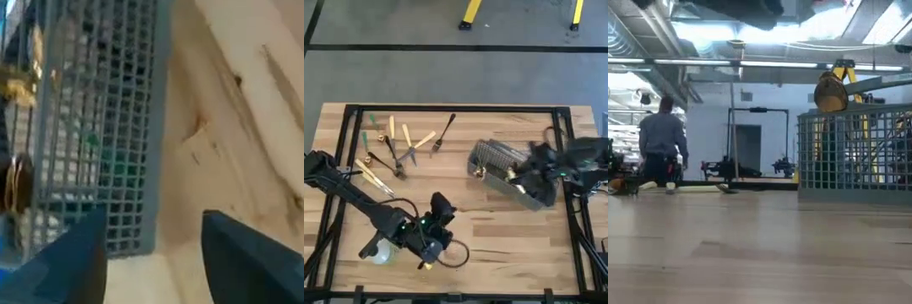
the basket located at (90, 90) → the spot at (292, 186) length ... 6.9 in
the spot at (286, 156) distance to camera ... 10.9 in
distance the spot at (93, 272) to the spot at (286, 156) ... 8.8 in
